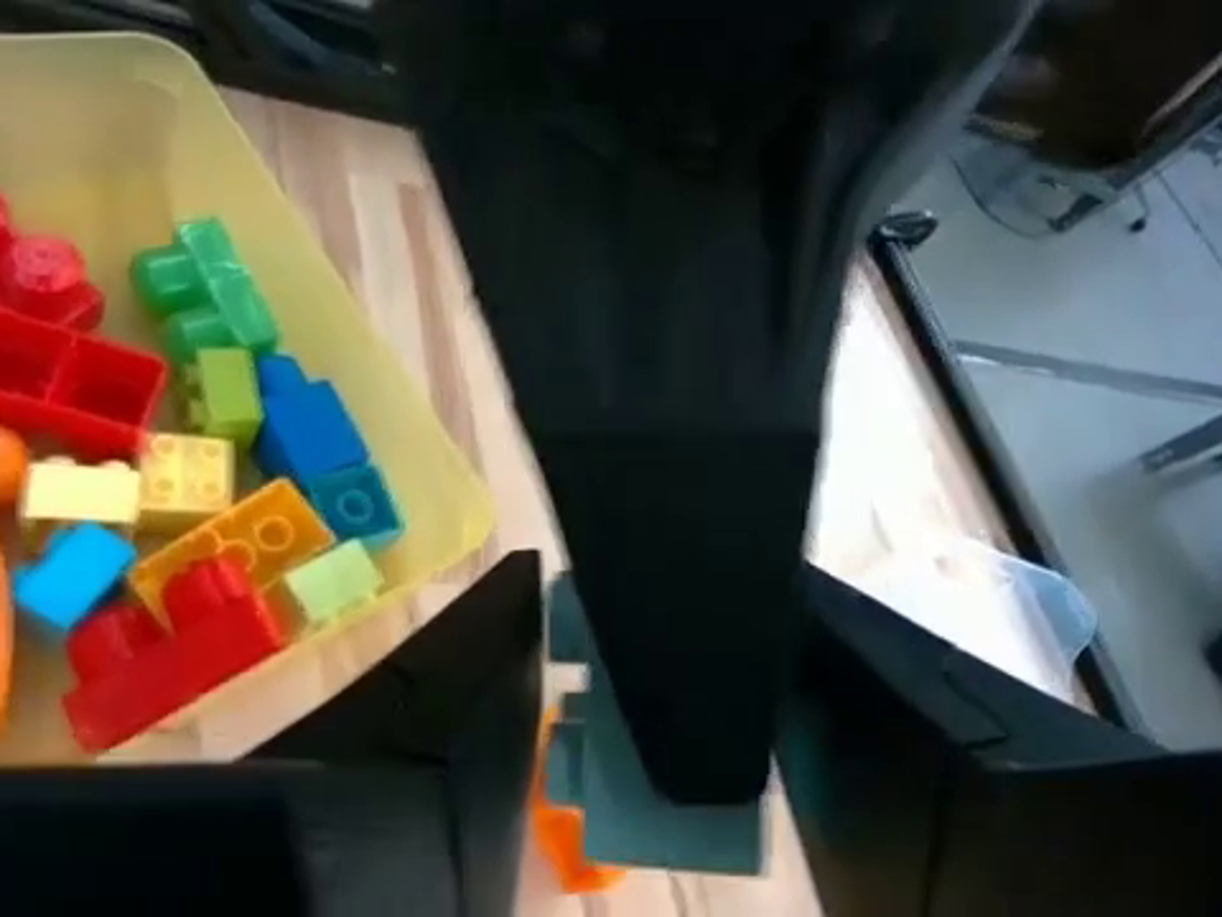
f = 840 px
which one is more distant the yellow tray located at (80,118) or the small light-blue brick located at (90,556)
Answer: The yellow tray.
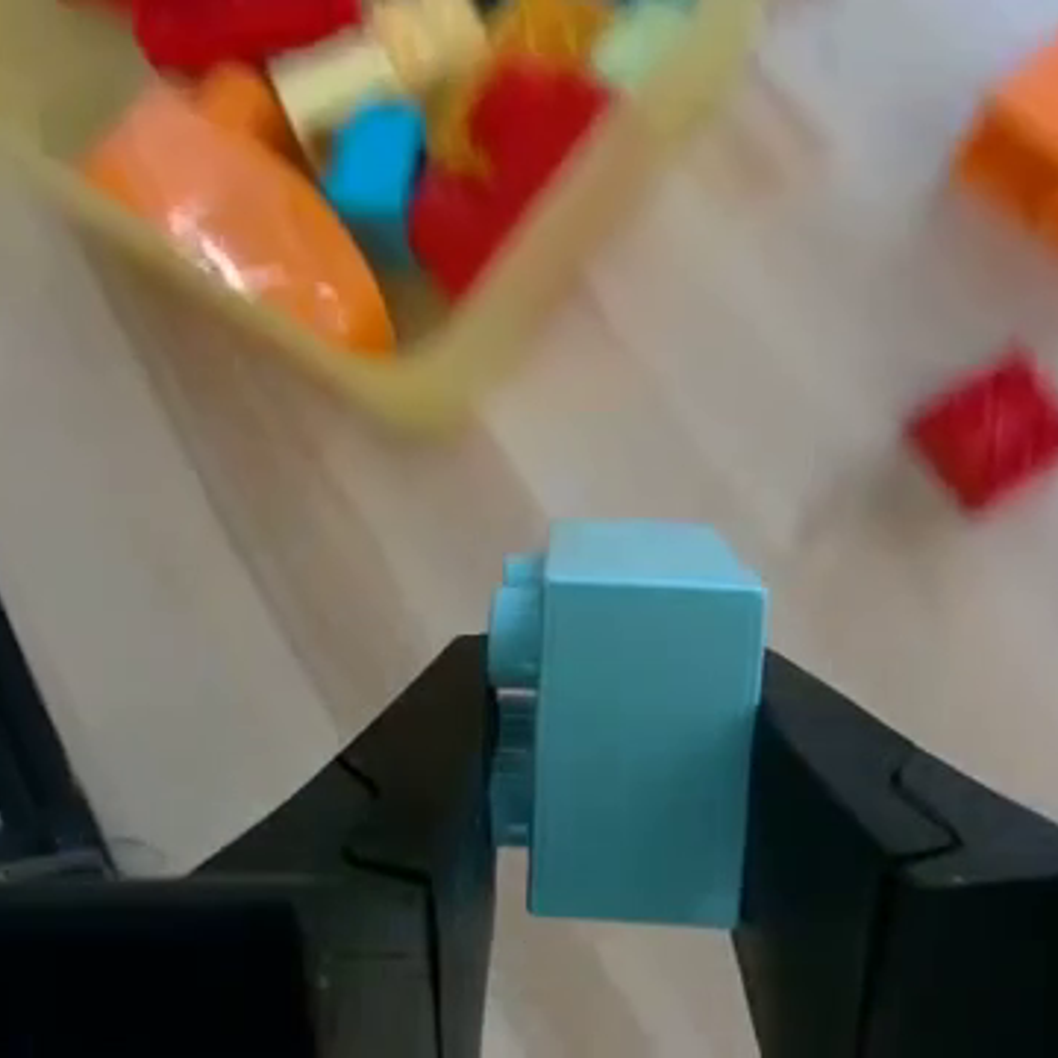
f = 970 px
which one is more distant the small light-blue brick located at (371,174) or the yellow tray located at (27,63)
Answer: The yellow tray.
